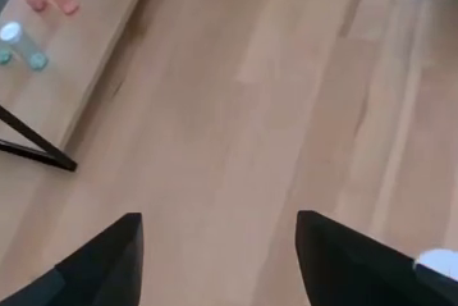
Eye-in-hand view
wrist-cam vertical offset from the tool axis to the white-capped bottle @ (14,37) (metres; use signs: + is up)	0.024
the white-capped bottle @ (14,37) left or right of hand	left
